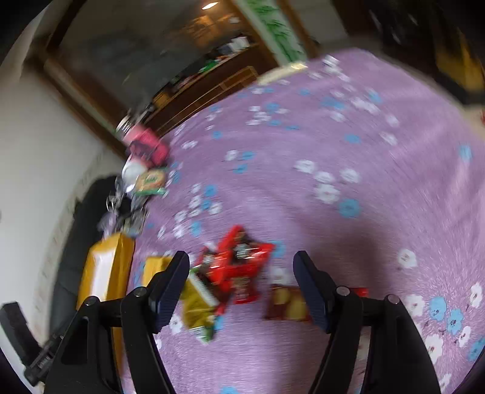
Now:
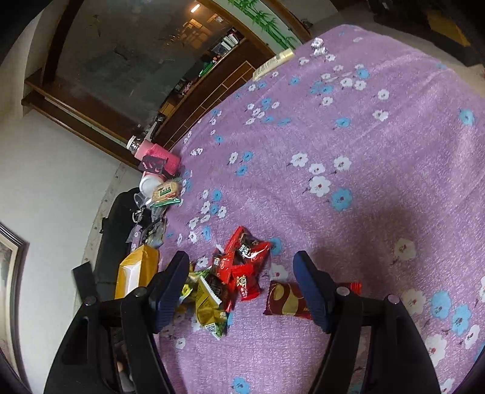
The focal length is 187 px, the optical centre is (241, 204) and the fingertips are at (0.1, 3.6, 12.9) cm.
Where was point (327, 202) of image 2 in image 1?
[334, 209]
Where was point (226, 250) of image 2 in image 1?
[220, 249]
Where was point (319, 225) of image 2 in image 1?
[325, 230]
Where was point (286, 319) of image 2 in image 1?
[288, 325]
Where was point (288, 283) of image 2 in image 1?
[289, 287]
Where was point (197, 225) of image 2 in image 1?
[184, 219]
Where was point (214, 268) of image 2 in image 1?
[203, 267]
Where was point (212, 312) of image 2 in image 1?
[200, 315]
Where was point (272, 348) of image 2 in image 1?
[271, 355]
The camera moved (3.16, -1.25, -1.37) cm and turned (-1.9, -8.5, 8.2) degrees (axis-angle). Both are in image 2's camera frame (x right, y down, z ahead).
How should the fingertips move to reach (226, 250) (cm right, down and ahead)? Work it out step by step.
Match in image 1: (220, 249)
Lens distortion: small
Without the rotation = (220, 249) rotated by (1.9, 8.5, -8.2) degrees = (254, 243)
Disparity in x = 254 - 226 = 28 px
Pixels from centre = 254 - 241 = 13 px
Depth = (focal length * move right - pixels from centre * move ahead) / disparity = (187 * 3.16 - 13 * (-1.37)) / 28 = (590.92 - (-17.81)) / 28 = 608.73 / 28 = 21.7 cm
Right of the camera ~ -1.8 cm
Down from the camera ~ 5.6 cm
From the fingertips = (right, down, depth) - fingertips = (-1.8, 5.6, 21.7) - (0.1, 3.6, 12.9) = (-1.9, 2.0, 8.8) cm
Is that point where the fingertips would close? no
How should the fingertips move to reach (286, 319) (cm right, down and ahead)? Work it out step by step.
Match in image 1: (288, 325)
Lens distortion: too large to triangulate
Estimated depth ~ 13.7 cm
Right of the camera ~ 3.9 cm
Down from the camera ~ 10.1 cm
From the fingertips = (right, down, depth) - fingertips = (3.9, 10.1, 13.7) - (0.1, 3.6, 12.9) = (3.8, 6.5, 0.8) cm
Is that point where the fingertips would close? no
